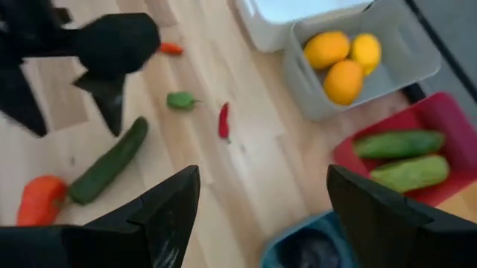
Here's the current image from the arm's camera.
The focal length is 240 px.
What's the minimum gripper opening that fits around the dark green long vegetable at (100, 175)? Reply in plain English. Roughly 3.0 centimetres.
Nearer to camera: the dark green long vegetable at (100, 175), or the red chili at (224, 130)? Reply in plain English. The dark green long vegetable is closest.
